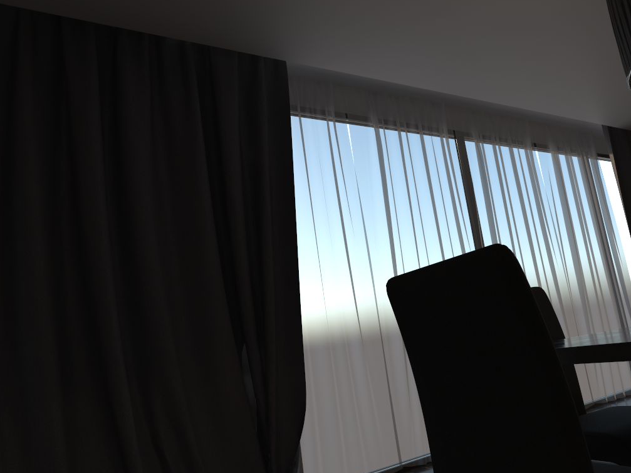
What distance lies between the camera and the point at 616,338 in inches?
50.9

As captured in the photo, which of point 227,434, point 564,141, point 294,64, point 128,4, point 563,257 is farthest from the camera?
point 564,141

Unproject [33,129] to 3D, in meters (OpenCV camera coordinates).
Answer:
(-1.28, -0.49, 2.67)

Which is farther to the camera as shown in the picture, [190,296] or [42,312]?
[190,296]

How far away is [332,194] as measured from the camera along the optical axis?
371 cm

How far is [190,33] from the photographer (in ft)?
9.45

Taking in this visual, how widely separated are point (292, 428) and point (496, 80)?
265 cm

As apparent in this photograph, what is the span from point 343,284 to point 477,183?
168 cm

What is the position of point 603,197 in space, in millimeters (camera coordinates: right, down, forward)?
(2966, -400, 5402)

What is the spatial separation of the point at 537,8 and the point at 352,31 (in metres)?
1.03

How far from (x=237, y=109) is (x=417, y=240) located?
64.5 inches

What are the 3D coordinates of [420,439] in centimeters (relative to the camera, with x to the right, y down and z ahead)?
(69, 134, 360)

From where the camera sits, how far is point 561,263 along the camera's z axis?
191 inches

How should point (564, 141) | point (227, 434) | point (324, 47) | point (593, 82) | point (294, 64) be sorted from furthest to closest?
point (564, 141) → point (593, 82) → point (294, 64) → point (324, 47) → point (227, 434)

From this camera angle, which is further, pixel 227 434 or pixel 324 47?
pixel 324 47

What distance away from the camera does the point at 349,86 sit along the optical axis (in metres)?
4.03

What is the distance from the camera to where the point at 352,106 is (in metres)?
4.01

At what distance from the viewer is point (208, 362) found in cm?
289

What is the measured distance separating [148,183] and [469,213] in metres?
2.55

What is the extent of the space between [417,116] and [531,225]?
1484 mm

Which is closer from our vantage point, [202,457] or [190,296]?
[202,457]

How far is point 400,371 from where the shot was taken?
365cm

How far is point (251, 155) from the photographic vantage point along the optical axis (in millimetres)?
3324
